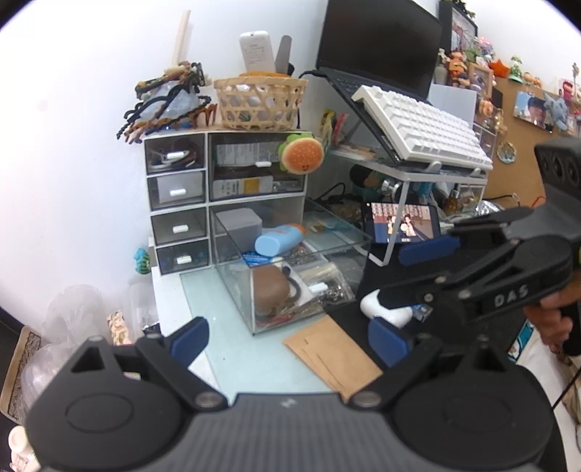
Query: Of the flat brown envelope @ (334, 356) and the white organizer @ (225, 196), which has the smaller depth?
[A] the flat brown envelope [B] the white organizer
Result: [A]
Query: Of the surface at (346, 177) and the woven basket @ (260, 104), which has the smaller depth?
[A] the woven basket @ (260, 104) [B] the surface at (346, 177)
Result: [A]
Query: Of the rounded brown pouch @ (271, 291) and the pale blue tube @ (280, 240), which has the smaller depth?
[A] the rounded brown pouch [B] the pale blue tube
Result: [A]
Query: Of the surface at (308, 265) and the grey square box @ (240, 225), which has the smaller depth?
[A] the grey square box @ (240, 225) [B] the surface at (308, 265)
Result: [B]
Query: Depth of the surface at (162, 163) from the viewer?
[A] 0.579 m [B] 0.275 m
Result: [B]
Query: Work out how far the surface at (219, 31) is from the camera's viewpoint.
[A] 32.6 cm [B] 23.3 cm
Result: [A]
